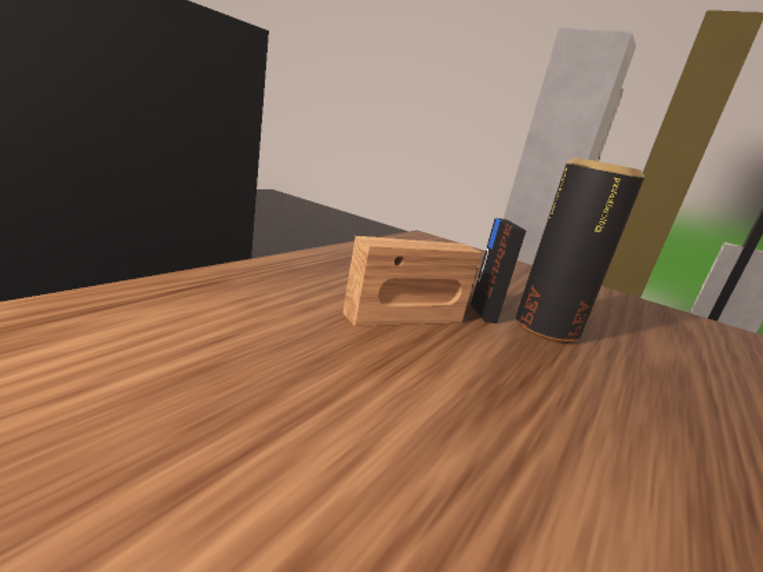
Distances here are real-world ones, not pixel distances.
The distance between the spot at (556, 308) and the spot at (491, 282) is 5 centimetres.
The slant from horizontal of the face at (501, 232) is 89 degrees.
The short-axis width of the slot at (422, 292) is 2 centimetres.
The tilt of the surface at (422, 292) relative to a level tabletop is 90 degrees.
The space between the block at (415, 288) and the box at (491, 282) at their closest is 2 centimetres.
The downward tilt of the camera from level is 18 degrees.
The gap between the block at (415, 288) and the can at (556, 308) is 5 centimetres.
